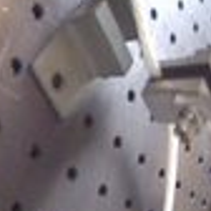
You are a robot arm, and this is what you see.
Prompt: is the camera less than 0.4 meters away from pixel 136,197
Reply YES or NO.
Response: YES

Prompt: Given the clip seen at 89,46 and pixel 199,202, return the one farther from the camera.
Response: pixel 199,202

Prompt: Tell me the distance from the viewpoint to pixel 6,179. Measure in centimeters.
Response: 11.6

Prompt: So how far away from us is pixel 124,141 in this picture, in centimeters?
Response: 16.0

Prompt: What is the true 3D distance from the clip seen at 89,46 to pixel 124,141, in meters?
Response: 0.053

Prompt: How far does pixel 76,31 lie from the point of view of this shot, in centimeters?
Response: 12.9

